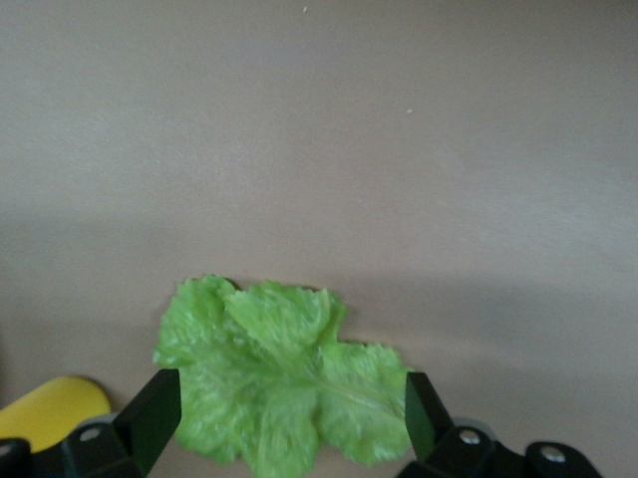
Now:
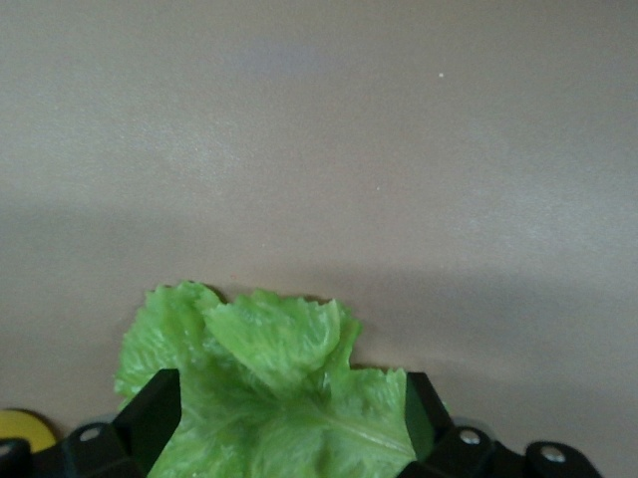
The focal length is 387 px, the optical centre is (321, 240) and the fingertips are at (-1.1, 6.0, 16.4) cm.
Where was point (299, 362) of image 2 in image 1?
[298, 336]
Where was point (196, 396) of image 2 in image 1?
[218, 365]
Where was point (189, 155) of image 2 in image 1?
[211, 176]
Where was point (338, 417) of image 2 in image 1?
[329, 381]
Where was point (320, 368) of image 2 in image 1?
[314, 342]
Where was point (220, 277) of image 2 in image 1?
[236, 271]
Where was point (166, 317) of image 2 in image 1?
[195, 302]
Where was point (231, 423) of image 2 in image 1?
[245, 386]
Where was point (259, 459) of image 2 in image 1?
[267, 413]
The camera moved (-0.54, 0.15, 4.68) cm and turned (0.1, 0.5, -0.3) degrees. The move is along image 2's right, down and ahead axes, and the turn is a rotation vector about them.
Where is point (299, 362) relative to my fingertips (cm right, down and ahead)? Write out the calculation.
Match in image 1: (298, 336)
Lens distortion: small
Corrected for the turn = (298, 336) rotated by (-0.1, -0.5, 0.3) degrees = (294, 337)
Disparity in y = 337 - 362 = -25 px
Pixels from centre = 337 - 240 = 97 px
Depth = (focal length × move down - pixels from centre × move ahead) / disparity = (387 × 0.15 - 97 × 4.68) / (-25) = (58.05 - 453.96) / (-25) = -395.91 / (-25) = 15.8 cm
Right of the camera = (x - centre x) × depth / focal length = (299 - 321) × 15.8 / 387 = -0.9 cm
Down from the camera = (y - centre y) × depth / focal length = (362 - 240) × 15.8 / 387 = 5.0 cm
Offset = (right, down, depth) - fingertips = (-0.9, 5.0, 15.8) - (-1.1, 6.0, 16.4) = (0.2, -1.0, -0.6) cm
Between the fingers? maybe
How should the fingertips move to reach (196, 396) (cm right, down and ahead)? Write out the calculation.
Match in image 1: (218, 365)
Lens distortion: small
Corrected for the turn = (218, 365) rotated by (-0.1, -0.5, 0.3) degrees = (214, 365)
Disparity in y = 365 - 396 = -31 px
Pixels from centre = 365 - 240 = 125 px
Depth = (focal length × move down - pixels from centre × move ahead) / disparity = (387 × 0.15 - 125 × 4.68) / (-31) = (58.05 - 585) / (-31) = -526.95 / (-31) = 17.0 cm
Right of the camera = (x - centre x) × depth / focal length = (196 - 321) × 17.0 / 387 = -5.5 cm
Down from the camera = (y - centre y) × depth / focal length = (396 - 240) × 17.0 / 387 = 6.9 cm
Offset = (right, down, depth) - fingertips = (-5.5, 6.9, 17.0) - (-1.1, 6.0, 16.4) = (-4.4, 0.9, 0.6) cm
Between the fingers? maybe
